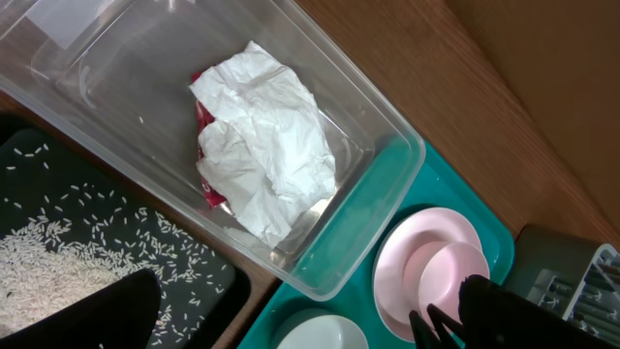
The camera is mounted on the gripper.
> Determine whether the pale pink plate located at (438,224) is within 27 in of the end-effector fingertips. Reply YES or NO.
YES
> find the forward offset of the red packet from the fingertips along the approach axis
About 8.4 in.
> Hey, is the hand aimed at the white napkin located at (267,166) to within about 1 in? Reply YES or NO.
NO
